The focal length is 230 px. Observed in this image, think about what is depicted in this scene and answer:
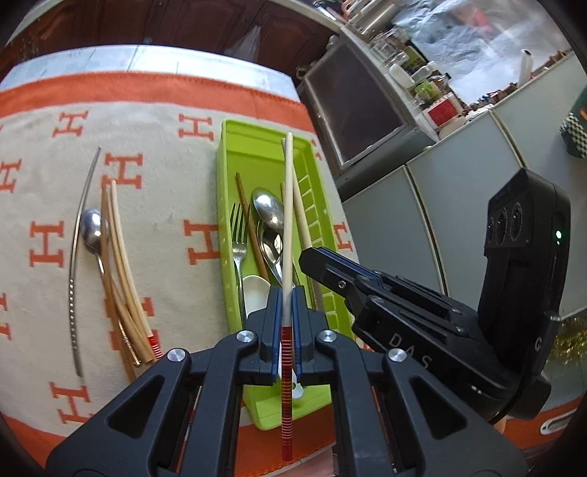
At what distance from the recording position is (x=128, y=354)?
129 millimetres

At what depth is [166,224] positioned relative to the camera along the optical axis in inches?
7.54

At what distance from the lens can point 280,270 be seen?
0.225 m

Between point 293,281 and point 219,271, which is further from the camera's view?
point 293,281

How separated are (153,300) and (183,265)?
0.044 m

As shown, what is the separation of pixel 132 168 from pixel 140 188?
0.027 meters

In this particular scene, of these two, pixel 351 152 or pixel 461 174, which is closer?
pixel 461 174

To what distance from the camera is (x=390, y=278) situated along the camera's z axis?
13.9 centimetres

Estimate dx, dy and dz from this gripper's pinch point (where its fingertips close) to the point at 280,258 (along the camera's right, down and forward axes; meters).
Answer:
(-0.007, -0.006, 0.101)

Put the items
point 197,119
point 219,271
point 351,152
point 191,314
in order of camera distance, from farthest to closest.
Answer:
point 351,152
point 197,119
point 219,271
point 191,314

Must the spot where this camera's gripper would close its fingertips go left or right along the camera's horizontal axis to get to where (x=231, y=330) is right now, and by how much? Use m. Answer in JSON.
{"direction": "left", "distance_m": 0.049}

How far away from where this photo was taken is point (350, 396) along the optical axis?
49mm

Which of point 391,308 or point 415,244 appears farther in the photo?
point 415,244

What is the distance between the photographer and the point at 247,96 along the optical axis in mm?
313

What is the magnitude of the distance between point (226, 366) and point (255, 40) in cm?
104.0

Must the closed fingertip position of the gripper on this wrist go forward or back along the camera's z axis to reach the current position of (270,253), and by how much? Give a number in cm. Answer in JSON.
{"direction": "forward", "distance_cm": 9.8}

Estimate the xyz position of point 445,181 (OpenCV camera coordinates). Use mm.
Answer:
(422, -132, 484)

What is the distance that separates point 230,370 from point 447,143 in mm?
667

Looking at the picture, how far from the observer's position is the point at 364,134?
26.79 inches

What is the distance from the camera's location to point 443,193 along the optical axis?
0.493 metres

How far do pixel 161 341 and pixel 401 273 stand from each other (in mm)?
622

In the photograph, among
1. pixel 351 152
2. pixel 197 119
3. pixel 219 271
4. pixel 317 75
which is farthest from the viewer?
pixel 317 75

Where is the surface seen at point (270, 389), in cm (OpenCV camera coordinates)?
(-1.7, 15.8, 18.4)

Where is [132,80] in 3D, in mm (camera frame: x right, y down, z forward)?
(-220, -214, 210)

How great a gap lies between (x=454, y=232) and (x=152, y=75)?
717 millimetres

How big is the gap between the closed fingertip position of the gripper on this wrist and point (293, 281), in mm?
107

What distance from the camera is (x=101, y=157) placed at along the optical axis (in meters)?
0.168
